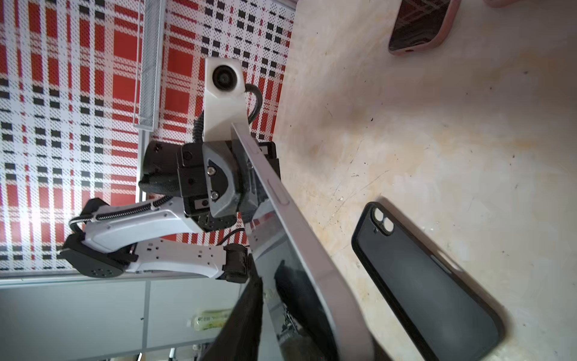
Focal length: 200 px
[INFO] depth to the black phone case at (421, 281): 194 mm
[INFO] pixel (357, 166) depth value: 301 mm
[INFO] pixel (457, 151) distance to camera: 179 mm
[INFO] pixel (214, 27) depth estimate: 670 mm
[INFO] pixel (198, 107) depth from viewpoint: 717 mm
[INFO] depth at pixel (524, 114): 142 mm
